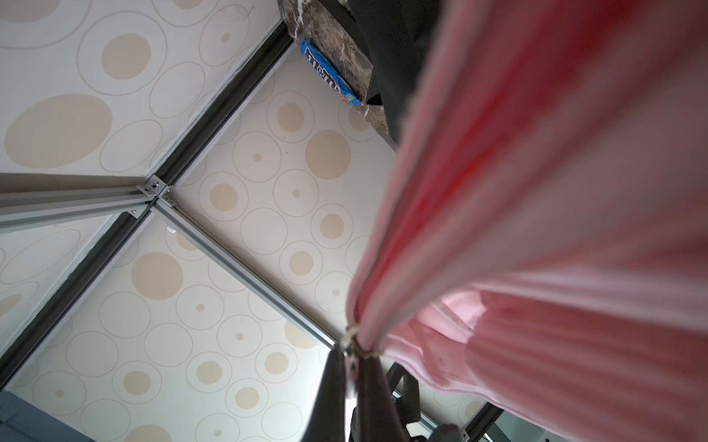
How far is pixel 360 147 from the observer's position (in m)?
0.581

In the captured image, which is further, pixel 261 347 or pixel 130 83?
pixel 261 347

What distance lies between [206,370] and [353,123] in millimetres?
636

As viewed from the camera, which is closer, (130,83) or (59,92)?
(59,92)

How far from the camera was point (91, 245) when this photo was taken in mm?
476

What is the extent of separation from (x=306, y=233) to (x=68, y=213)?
0.375 metres

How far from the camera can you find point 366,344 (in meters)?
0.091

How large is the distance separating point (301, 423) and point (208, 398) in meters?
0.234

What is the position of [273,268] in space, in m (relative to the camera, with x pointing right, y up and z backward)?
(-0.188, -0.103, -0.579)

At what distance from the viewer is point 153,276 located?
53.1 centimetres

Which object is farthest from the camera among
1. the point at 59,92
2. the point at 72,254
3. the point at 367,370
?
the point at 72,254

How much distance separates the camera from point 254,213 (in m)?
0.555

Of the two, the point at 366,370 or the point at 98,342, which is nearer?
the point at 366,370

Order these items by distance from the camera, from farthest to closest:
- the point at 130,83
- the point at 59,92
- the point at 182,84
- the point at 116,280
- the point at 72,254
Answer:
the point at 116,280 > the point at 72,254 > the point at 182,84 > the point at 130,83 > the point at 59,92

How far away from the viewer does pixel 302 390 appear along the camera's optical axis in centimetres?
62.4

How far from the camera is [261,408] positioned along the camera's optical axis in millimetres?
614

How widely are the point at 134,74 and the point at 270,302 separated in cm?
43.9

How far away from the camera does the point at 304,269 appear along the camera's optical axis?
1.941ft

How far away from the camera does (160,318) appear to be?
54.6cm

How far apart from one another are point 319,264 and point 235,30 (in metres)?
0.450

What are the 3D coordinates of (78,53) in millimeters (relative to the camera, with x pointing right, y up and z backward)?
(-286, 162, -255)

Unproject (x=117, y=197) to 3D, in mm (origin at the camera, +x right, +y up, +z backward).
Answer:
(-389, 36, -405)

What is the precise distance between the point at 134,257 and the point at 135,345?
0.189 m
